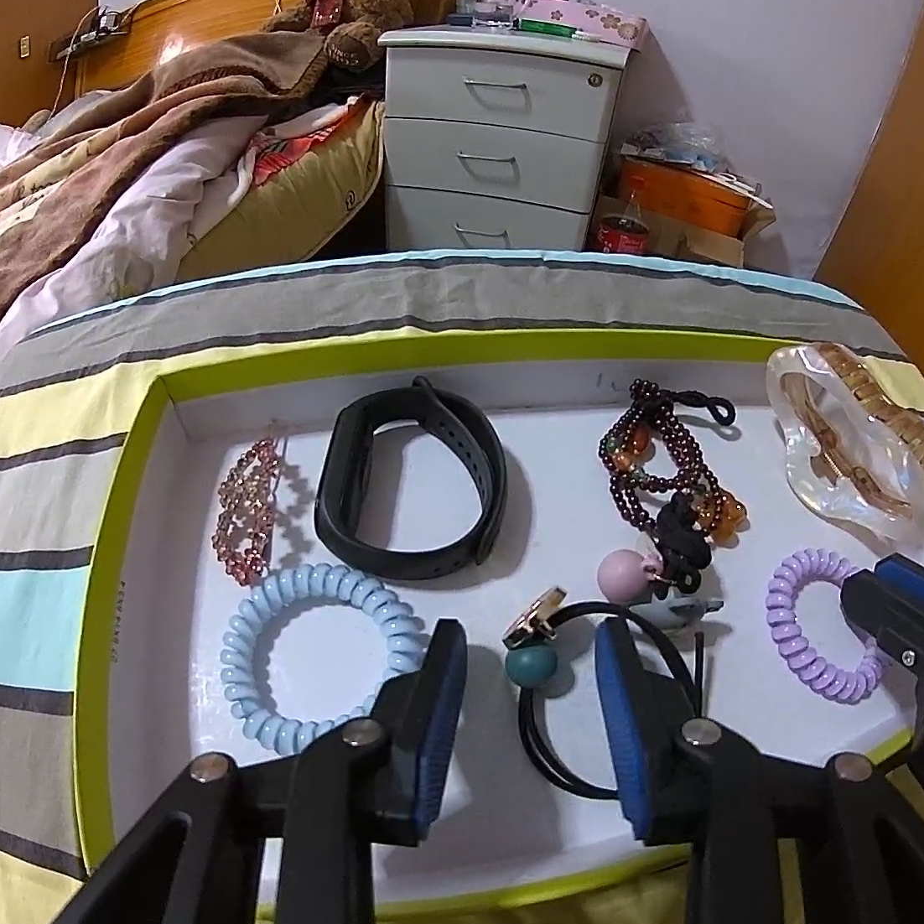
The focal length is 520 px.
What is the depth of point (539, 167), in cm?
73.4
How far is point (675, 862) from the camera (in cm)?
8.4
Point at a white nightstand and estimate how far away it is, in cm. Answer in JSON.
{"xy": [495, 130], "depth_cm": 68.8}
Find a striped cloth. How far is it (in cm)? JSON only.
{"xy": [412, 308], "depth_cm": 21.2}
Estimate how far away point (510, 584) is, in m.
0.145
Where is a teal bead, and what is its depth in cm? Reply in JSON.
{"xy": [528, 667], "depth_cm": 12.0}
